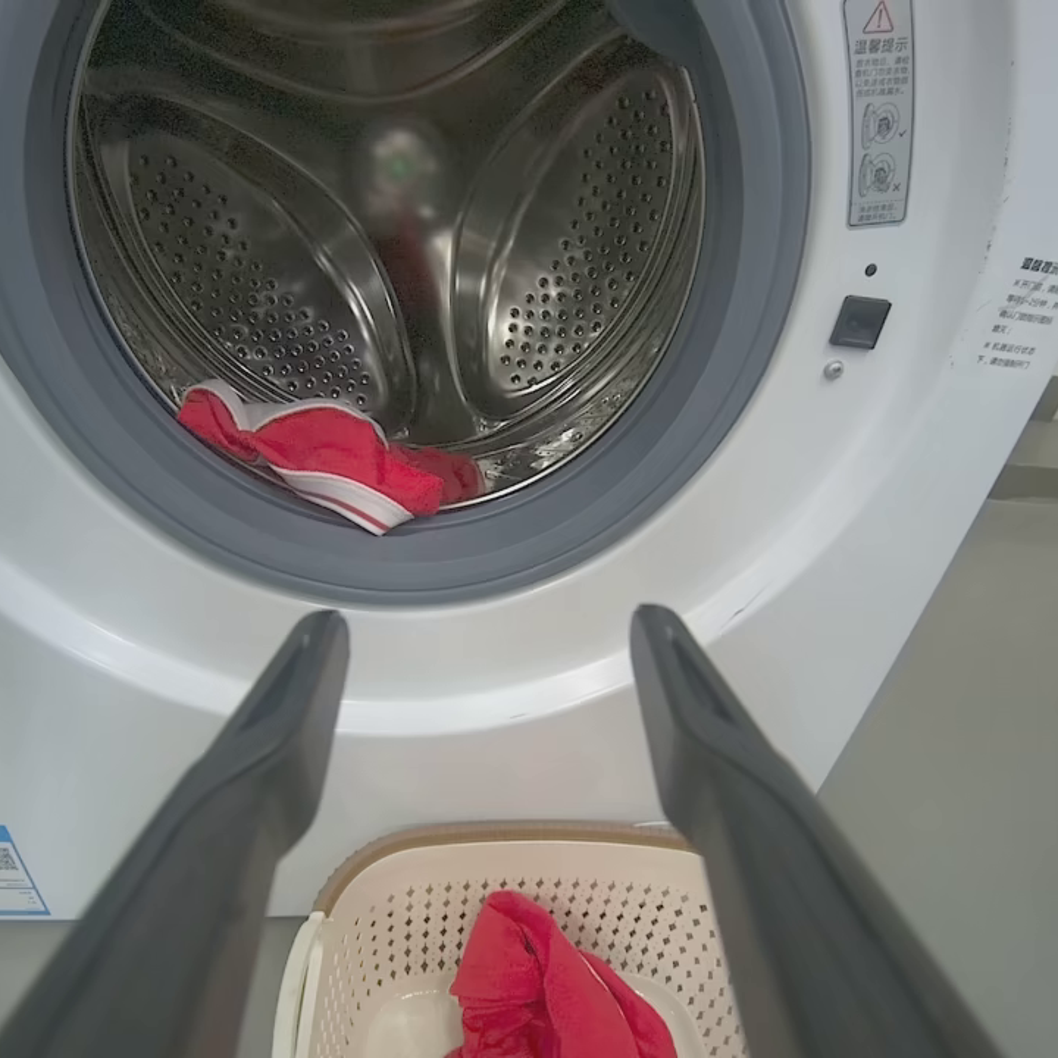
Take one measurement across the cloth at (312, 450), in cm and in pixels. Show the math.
Real size ≈ 15.9 cm
Opposite edges: (185, 396), (442, 505)
Size in pixels = √((442 − 185)² + (505 − 396)²) = 279 px
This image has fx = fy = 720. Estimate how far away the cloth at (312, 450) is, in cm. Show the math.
Depth = focal length × real size / size in pixels = 720 × 15.9 / 279 = 41.0 cm
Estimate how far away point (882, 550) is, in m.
0.373
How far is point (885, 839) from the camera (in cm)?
66.9
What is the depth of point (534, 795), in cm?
46.2
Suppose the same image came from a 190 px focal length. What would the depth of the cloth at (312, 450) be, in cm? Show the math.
Depth = focal length × real size / size in pixels = 190 × 15.9 / 279 = 10.8 cm
